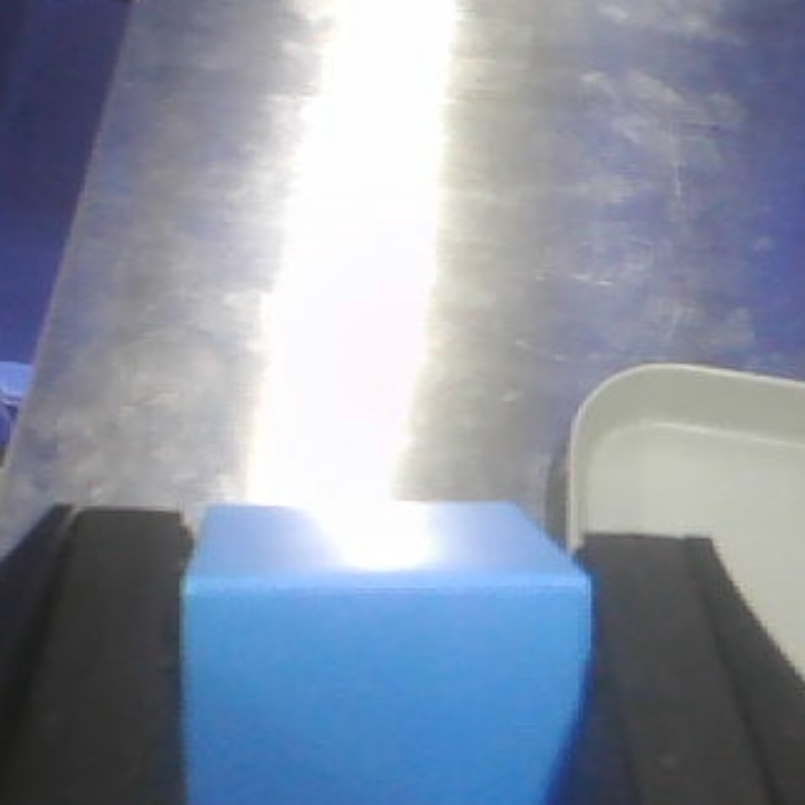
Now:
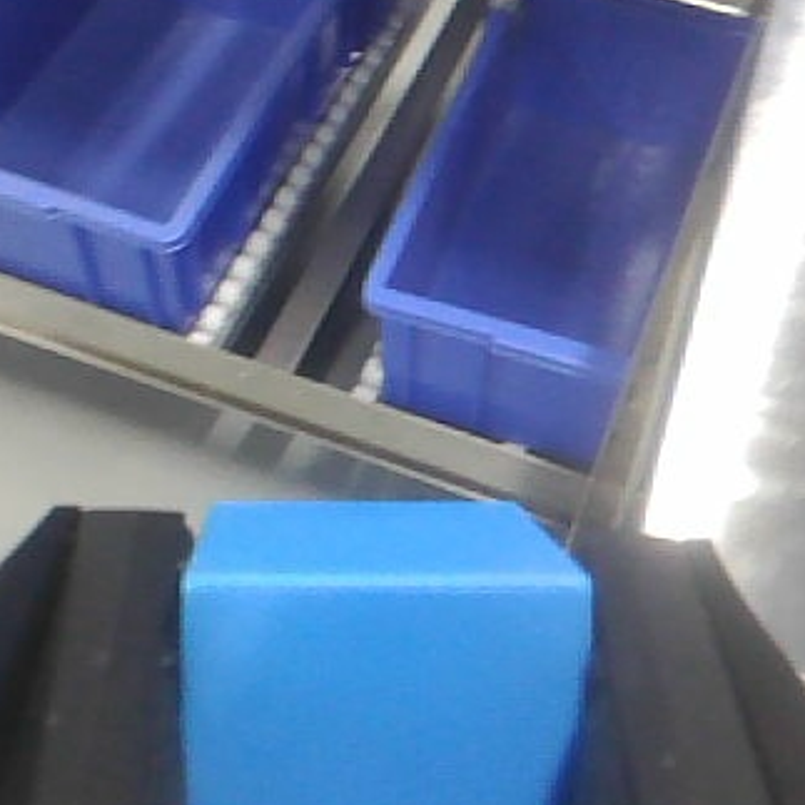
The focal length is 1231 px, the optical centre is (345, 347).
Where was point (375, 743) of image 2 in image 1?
moved
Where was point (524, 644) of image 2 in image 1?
moved
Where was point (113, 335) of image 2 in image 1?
out of view
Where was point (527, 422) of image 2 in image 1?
hidden
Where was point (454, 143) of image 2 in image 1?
out of view
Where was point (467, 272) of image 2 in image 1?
[2, 242]
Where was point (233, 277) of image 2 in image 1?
out of view
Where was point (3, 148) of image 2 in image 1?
out of view
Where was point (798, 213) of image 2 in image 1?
hidden
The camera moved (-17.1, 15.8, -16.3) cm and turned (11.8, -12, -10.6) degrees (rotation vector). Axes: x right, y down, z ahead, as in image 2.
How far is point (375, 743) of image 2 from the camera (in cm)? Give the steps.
In image 1: it moved, so can't triangulate
Estimated depth ≈ 10.5 cm
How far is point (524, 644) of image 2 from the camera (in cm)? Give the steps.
In image 1: it moved, so can't triangulate
Estimated depth ≈ 10.3 cm
